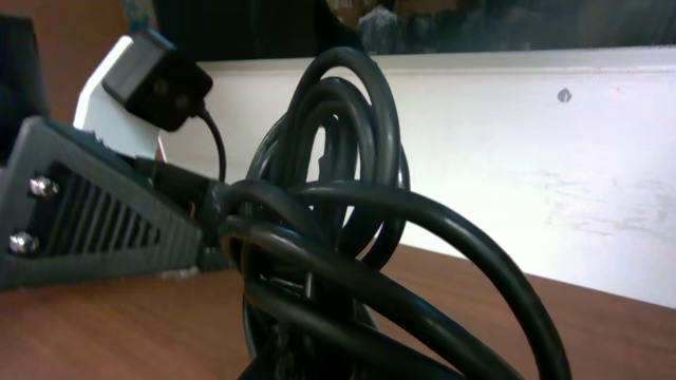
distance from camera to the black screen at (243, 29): 32.2 inches
